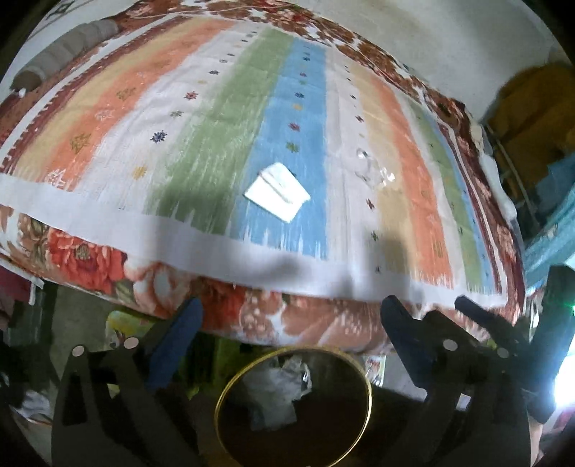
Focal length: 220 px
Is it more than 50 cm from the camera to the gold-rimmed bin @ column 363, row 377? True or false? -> False
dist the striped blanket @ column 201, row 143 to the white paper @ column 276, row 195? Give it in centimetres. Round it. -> 13 cm
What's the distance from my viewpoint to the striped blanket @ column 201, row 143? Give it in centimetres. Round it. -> 26 cm
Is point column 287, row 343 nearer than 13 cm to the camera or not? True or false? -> False
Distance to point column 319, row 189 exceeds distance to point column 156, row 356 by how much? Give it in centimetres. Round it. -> 24 cm
